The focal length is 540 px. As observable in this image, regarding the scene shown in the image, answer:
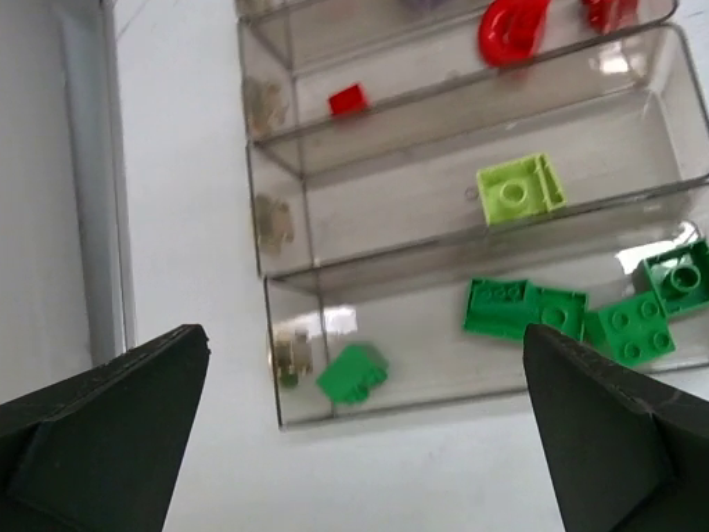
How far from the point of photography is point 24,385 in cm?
41.1

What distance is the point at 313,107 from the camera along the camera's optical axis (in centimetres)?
37.4

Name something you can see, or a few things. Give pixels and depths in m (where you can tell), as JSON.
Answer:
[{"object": "lime brick", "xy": [519, 189], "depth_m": 0.270}, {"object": "clear tray", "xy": [669, 144]}]

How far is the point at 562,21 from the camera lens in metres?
0.32

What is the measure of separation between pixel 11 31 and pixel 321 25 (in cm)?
32.7

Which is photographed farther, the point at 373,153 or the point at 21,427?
the point at 373,153

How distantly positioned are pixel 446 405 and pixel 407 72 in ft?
0.69

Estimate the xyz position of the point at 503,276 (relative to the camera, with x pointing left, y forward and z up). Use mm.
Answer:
(-86, 308, -6)

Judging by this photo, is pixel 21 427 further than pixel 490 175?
No

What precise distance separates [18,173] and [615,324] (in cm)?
47.0

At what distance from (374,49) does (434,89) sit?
0.10m

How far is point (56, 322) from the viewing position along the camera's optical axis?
17.96 inches

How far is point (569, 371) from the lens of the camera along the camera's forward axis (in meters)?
0.11

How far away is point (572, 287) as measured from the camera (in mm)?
293

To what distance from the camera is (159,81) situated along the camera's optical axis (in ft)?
1.41

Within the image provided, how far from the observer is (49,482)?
8.4 cm

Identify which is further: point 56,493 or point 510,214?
point 510,214

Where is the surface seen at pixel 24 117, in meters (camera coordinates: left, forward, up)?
(0.291, 0.491, 0.131)
